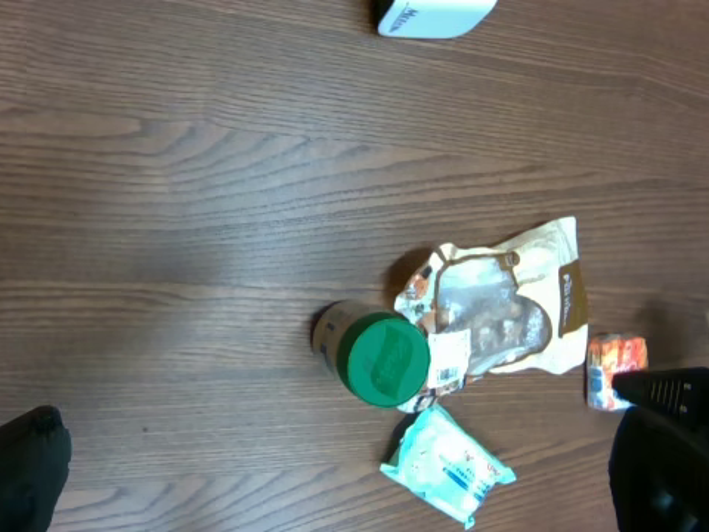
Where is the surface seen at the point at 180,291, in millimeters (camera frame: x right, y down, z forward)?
(-136, 20, 364)

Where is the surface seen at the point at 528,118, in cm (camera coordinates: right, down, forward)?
(16.5, -14.1, 47.5)

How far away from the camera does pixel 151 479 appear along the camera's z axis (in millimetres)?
366

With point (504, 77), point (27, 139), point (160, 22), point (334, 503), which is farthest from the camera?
point (504, 77)

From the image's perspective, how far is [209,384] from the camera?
0.378 meters

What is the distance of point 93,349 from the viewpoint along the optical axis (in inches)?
13.51

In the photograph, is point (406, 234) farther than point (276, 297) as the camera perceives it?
Yes

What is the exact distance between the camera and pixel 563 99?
489 mm

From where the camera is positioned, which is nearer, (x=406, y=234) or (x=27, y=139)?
(x=27, y=139)

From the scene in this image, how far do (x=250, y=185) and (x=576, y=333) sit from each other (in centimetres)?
35.7

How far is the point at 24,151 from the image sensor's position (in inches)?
12.44

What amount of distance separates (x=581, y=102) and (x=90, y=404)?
524 mm

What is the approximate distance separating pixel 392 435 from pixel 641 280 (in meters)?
0.327

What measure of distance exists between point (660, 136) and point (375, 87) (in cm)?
33.6

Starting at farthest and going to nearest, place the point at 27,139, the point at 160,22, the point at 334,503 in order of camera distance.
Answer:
1. the point at 334,503
2. the point at 160,22
3. the point at 27,139

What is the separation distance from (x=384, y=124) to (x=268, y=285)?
17.1 cm

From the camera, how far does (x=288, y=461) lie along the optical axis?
1.342ft

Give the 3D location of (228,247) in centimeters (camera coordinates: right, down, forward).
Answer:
(-10.1, -1.5, 37.5)

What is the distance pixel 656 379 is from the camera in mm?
484

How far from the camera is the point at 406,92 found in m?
0.424

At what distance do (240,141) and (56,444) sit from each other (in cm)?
30.8

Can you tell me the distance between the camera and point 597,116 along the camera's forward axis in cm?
50.6

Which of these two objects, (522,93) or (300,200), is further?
(522,93)
